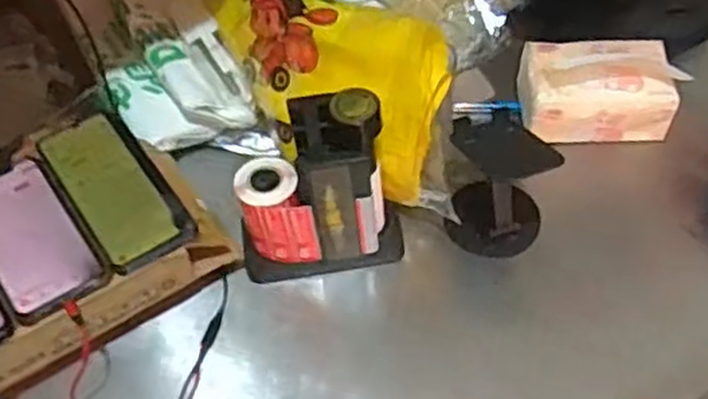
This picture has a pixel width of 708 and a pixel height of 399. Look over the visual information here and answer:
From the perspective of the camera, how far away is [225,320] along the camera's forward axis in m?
0.694

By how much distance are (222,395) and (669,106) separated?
499 mm

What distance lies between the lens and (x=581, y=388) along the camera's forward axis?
25.16 inches

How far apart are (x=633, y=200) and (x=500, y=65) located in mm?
202

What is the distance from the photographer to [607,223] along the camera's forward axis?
801 mm

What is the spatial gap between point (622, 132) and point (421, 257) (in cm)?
23.5

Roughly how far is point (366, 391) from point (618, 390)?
21.8 centimetres

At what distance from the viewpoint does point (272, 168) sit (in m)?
0.670

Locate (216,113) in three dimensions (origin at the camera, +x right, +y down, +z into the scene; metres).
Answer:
(-0.129, -0.080, 0.780)

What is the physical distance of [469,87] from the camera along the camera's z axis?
83.4 centimetres

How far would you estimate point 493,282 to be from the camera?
2.405 ft

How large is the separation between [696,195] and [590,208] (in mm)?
109

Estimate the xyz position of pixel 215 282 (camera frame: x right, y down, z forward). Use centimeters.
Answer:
(-12.4, 7.8, 71.6)

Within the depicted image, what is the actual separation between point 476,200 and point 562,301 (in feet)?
0.519

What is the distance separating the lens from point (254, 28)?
766 millimetres

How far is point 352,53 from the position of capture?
0.682m

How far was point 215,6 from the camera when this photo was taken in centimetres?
81.6

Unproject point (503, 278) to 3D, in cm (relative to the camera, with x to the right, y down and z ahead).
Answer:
(14.6, 7.7, 73.3)
